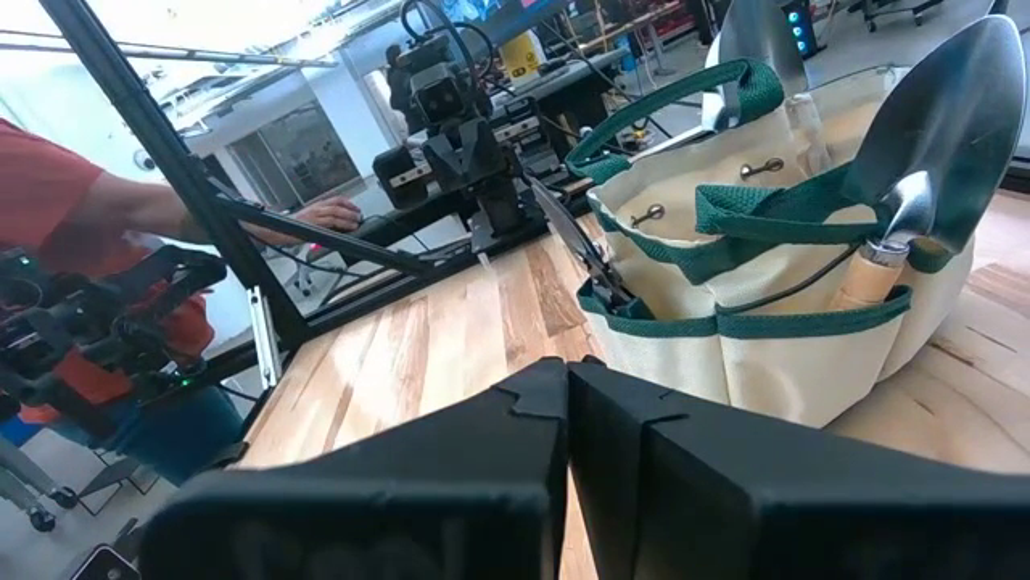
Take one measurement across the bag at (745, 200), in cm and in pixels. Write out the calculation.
Actual size ~ 20.8 cm
Edges: (693, 74), (835, 416)
Apparent size = sqrt((835 - 693)**2 + (416 - 74)**2) = 370 px
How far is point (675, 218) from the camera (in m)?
0.332
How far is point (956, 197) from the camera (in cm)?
17.6
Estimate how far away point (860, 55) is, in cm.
362.0
